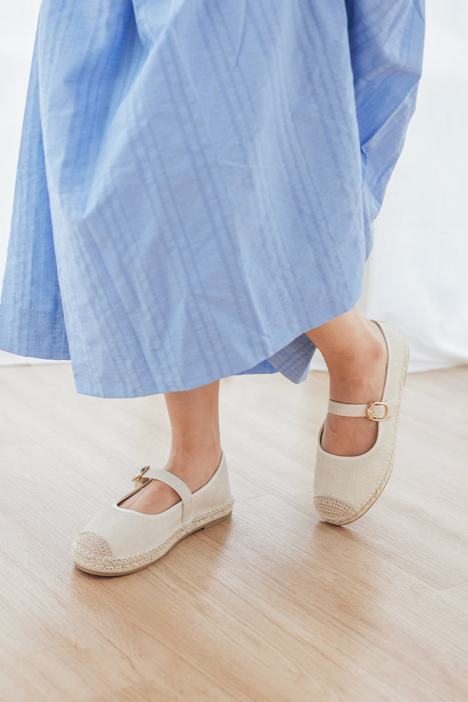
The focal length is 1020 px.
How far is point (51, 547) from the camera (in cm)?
111.5
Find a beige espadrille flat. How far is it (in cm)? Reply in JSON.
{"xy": [377, 463], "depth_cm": 114.6}
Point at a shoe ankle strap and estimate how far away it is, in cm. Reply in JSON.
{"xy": [365, 410], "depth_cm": 114.4}
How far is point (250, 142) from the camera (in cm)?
94.1
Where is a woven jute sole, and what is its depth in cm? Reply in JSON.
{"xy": [391, 457], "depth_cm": 115.6}
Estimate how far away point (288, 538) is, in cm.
115.6
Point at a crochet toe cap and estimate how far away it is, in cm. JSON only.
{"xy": [334, 509], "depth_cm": 115.6}
